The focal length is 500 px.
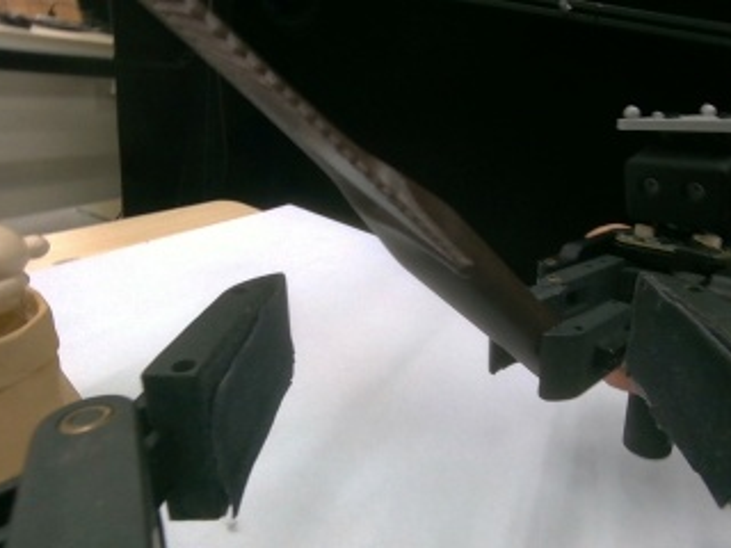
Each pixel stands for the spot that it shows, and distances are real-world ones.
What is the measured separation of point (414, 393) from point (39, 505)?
0.278m

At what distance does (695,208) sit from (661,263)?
25mm

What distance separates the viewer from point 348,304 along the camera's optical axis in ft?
1.356

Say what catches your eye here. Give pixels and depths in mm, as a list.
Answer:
- comb (407,211): 107 mm

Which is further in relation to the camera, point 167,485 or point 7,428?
point 7,428

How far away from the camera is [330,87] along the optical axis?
134.2 cm

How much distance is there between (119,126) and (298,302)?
1.079 meters

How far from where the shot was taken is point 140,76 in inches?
48.74

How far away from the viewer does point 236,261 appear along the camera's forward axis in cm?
45.7

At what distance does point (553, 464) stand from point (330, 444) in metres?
0.129

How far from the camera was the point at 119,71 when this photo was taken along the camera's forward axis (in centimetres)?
117.0

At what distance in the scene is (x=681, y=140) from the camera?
0.192m

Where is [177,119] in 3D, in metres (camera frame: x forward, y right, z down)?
(1.334, -0.485, -0.400)

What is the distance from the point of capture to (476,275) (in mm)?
122

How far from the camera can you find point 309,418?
28.4cm

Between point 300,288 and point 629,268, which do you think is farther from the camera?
point 300,288

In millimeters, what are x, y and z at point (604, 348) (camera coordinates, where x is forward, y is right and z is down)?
(146, 73, 23)

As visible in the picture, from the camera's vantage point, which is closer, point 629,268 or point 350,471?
point 629,268
